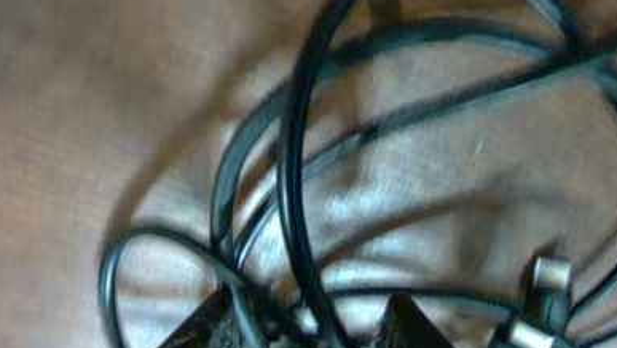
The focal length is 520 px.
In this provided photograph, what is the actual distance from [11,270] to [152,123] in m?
0.05

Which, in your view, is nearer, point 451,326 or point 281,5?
point 281,5

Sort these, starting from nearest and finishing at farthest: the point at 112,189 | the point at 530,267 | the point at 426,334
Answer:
the point at 426,334 → the point at 112,189 → the point at 530,267

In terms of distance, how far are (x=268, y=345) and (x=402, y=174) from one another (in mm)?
54

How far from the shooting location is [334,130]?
0.313 feet

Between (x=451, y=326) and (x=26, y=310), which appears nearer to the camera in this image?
(x=26, y=310)

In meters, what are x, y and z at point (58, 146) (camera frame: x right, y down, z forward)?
(-0.043, -0.005, 0.091)

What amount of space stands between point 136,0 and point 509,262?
103mm

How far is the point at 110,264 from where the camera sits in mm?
109

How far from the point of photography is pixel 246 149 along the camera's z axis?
0.308 feet

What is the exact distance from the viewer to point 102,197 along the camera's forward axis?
0.326 feet

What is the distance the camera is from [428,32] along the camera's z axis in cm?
8.3

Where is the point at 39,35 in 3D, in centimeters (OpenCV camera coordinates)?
(-4.1, -2.1, 7.8)

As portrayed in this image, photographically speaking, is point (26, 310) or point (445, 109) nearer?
point (445, 109)

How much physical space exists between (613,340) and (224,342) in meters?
0.13

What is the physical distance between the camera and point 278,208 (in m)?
0.10

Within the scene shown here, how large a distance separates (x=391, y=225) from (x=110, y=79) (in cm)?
6.4

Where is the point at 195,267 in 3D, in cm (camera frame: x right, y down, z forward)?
(-2.4, 2.0, 11.5)

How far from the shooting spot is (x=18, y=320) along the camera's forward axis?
0.12 m

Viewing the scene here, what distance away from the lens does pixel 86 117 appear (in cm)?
8.8

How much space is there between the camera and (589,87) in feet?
0.31

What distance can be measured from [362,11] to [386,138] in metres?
0.03

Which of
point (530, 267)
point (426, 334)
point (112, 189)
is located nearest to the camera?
point (426, 334)
